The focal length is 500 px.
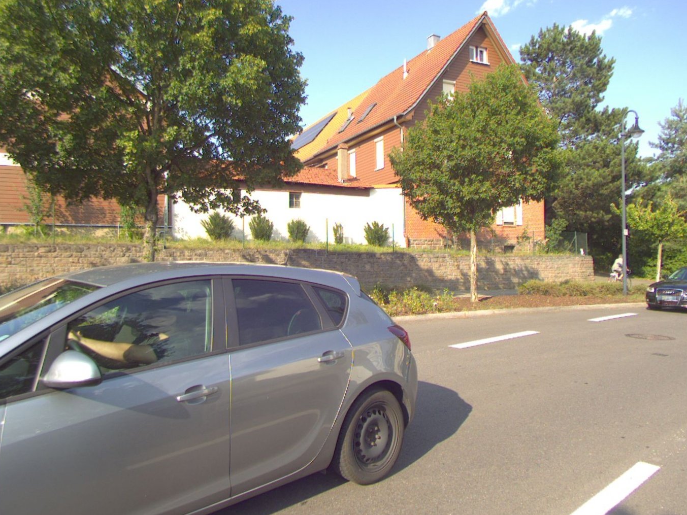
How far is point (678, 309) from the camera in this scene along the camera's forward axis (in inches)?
639

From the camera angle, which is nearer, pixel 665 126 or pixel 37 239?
pixel 37 239

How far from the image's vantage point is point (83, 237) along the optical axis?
18266mm

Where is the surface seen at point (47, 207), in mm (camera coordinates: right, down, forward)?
(-11129, -1803, 18298)

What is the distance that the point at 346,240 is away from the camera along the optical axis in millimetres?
25056

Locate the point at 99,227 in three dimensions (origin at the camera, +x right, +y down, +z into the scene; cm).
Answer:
(-990, -116, 1984)

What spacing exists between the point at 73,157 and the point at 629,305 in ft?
55.6

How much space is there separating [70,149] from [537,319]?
36.2ft

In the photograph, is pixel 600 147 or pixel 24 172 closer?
pixel 24 172

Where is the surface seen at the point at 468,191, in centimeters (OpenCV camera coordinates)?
(365, -187, 1504)

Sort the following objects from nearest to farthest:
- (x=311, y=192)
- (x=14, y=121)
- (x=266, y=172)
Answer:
(x=14, y=121) < (x=266, y=172) < (x=311, y=192)

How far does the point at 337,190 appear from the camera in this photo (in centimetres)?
2499

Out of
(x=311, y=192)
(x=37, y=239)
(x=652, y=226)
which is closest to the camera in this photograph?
(x=37, y=239)

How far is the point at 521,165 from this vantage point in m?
15.0

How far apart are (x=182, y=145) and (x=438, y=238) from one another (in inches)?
730

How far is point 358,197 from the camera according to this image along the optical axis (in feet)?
84.0

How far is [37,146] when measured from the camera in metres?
9.05

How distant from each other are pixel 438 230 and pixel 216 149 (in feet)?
56.7

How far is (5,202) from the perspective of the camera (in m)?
18.3

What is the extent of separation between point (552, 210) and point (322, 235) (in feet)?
57.1

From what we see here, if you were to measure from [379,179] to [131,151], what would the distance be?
66.1ft

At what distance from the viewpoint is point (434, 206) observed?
16.2 metres

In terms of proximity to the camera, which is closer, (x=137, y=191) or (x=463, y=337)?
(x=463, y=337)
